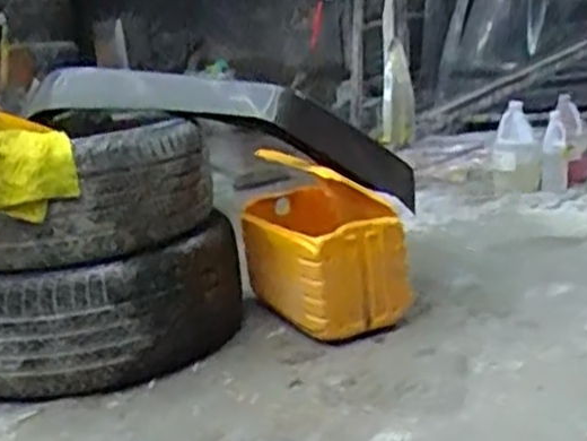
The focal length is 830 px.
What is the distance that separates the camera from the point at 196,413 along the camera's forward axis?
58.35 inches

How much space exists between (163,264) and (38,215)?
247 millimetres

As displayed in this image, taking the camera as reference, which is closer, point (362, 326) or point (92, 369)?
point (92, 369)

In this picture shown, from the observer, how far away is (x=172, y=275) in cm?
161.8

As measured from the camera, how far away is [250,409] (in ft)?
4.934

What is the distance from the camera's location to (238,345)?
1.807m

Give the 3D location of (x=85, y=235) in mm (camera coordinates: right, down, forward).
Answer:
(-395, 29, 1593)

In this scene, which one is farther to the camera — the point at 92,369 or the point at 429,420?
the point at 92,369

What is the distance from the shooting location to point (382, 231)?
1.697 meters

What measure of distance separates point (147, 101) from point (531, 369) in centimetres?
117.6

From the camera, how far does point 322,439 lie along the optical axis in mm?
1406

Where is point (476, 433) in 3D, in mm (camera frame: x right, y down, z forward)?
(291, 337, 1308)

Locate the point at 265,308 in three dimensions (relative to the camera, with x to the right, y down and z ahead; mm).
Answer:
(-67, 213, 2034)

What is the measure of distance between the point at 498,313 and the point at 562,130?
1036 millimetres

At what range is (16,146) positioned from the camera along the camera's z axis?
1555mm

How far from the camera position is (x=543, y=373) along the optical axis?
1436 mm

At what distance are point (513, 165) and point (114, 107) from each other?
1.323m

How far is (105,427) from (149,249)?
0.347m

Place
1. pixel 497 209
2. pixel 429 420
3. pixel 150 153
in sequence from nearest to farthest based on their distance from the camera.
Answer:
pixel 429 420
pixel 150 153
pixel 497 209

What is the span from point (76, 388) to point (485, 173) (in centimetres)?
174.2

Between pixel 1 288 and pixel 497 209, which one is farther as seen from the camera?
pixel 497 209

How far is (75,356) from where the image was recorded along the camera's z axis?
158.4 centimetres

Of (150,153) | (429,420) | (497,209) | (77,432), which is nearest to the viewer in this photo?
(429,420)
